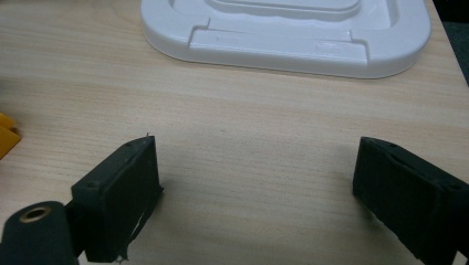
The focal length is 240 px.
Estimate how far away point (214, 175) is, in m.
0.103
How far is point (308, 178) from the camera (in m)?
0.102
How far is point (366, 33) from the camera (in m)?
0.126
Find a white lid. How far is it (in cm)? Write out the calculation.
Location: (288, 29)
Edge pixels: (147, 39), (428, 39)
Apparent span = 428 - 147 = 281 px
Actual span ≈ 15.1 cm
Distance from the camera = focal length · actual span / apparent span = 240 · 15.1 / 281 = 12.9 cm
